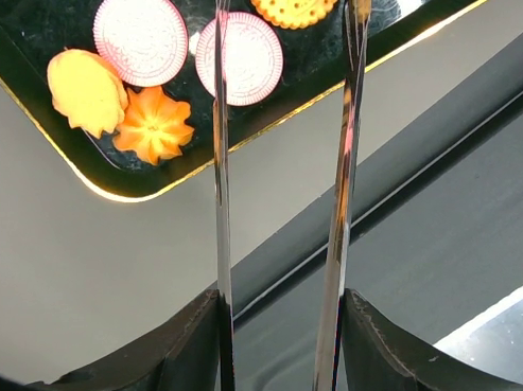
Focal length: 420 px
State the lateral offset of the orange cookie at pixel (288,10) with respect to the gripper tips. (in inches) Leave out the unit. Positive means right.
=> +0.1
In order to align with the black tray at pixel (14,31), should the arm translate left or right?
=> left
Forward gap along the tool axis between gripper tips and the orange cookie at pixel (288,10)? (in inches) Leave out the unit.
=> 5.3
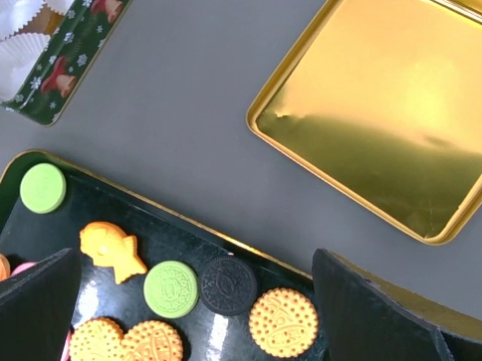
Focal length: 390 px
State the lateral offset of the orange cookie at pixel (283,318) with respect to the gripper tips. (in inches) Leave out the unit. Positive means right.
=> +2.4
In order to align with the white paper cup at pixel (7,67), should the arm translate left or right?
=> left
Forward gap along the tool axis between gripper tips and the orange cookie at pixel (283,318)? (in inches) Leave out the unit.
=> 1.5
